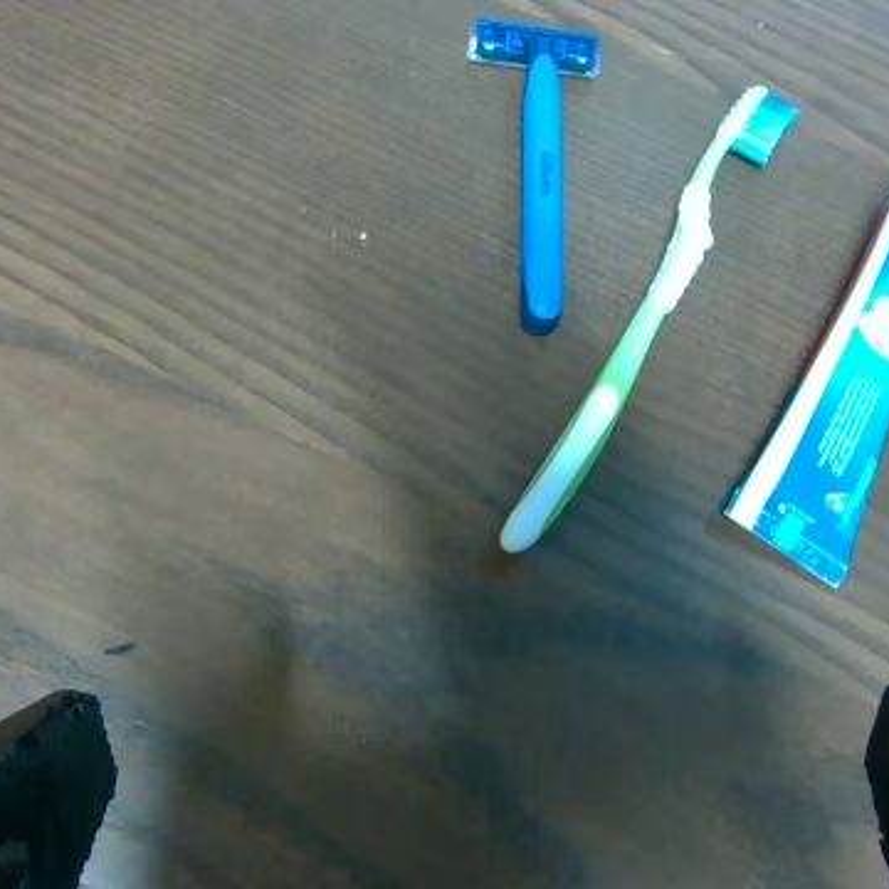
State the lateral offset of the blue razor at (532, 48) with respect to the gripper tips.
20 mm to the right.
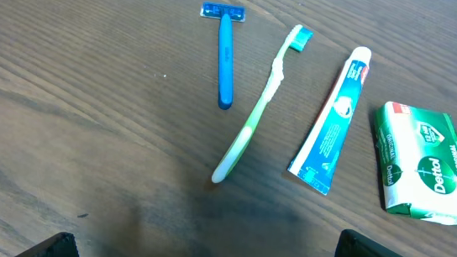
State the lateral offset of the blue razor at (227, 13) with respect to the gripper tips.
25 mm to the right.
